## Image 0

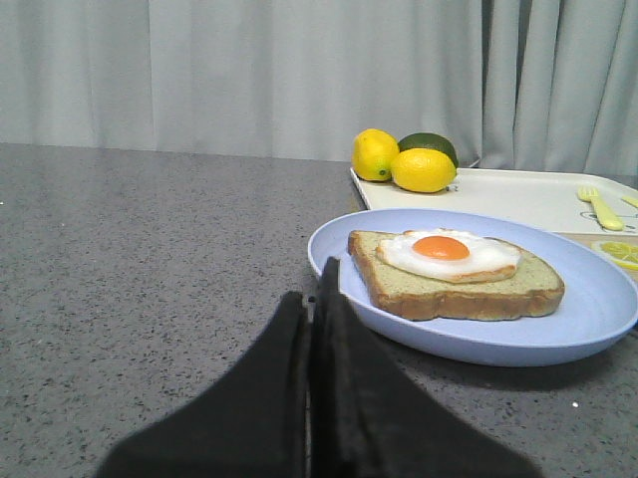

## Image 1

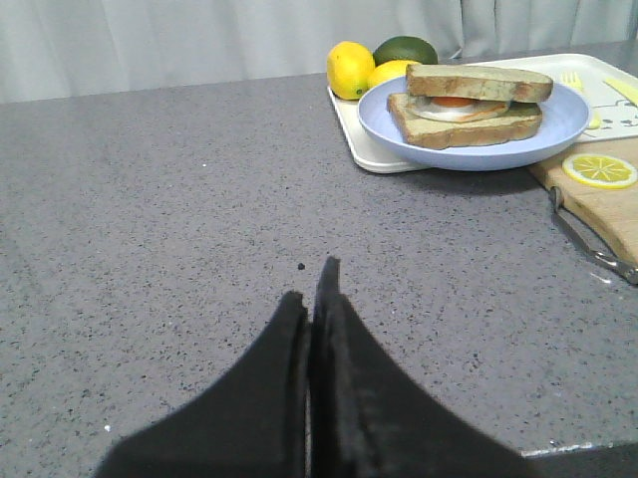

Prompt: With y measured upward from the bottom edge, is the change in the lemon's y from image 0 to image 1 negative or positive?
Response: Positive.

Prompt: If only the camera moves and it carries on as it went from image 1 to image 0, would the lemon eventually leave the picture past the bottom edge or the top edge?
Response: The bottom edge.

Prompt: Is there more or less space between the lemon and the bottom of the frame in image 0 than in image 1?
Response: Less.

